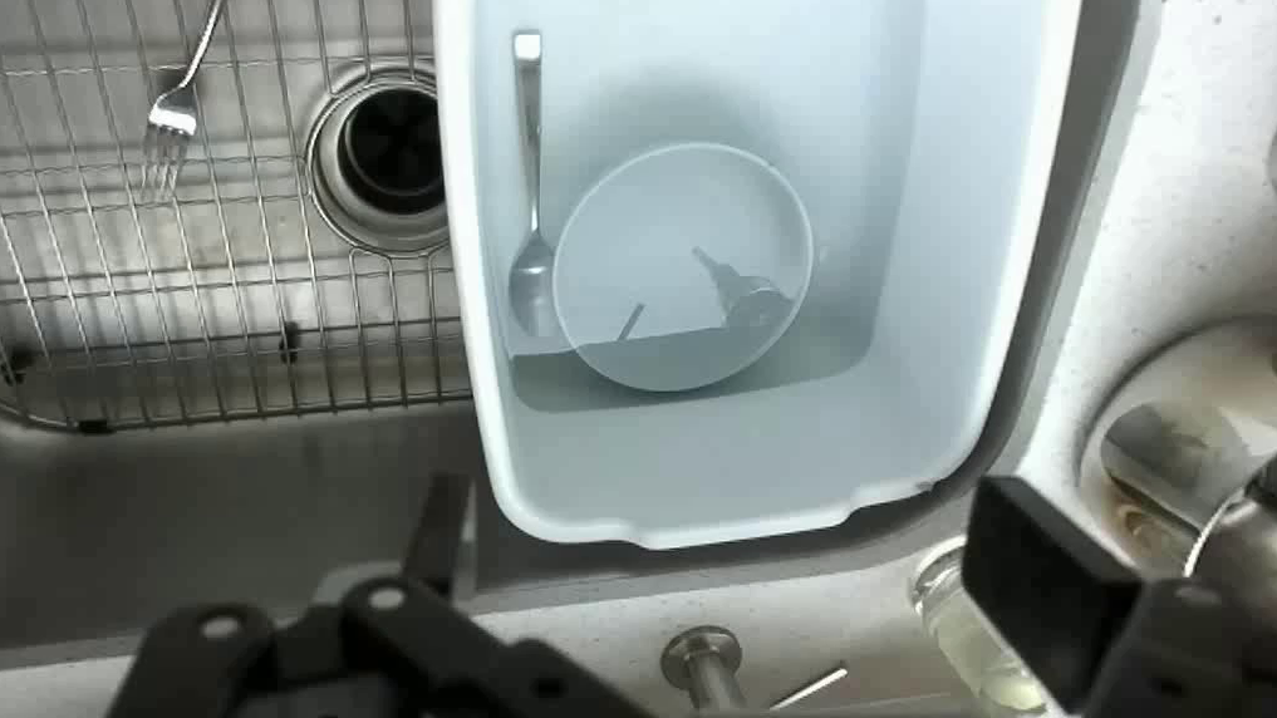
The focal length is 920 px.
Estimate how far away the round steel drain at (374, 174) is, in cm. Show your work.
True span: about 12.1 cm
Edges: (366, 76), (382, 254)
Span in pixels = sqrt((382 - 366)^2 + (254 - 76)^2) = 179 px
Depth = focal length * true span / span in pixels = 920 * 12.1 / 179 = 62.2 cm
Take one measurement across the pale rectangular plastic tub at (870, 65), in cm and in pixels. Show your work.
True span: about 28.2 cm
Edges: (455, 251), (1030, 251)
Span in pixels = 1030 - 455 = 575 px
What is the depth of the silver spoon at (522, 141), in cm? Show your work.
True span: about 18.9 cm
Edges: (516, 33), (535, 335)
Span in pixels = sqrt((535 - 516)^2 + (335 - 33)^2) = 303 px
Depth = focal length * true span / span in pixels = 920 * 18.9 / 303 = 57.4 cm
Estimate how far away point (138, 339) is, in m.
0.674
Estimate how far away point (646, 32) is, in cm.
51.0
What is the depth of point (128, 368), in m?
0.683
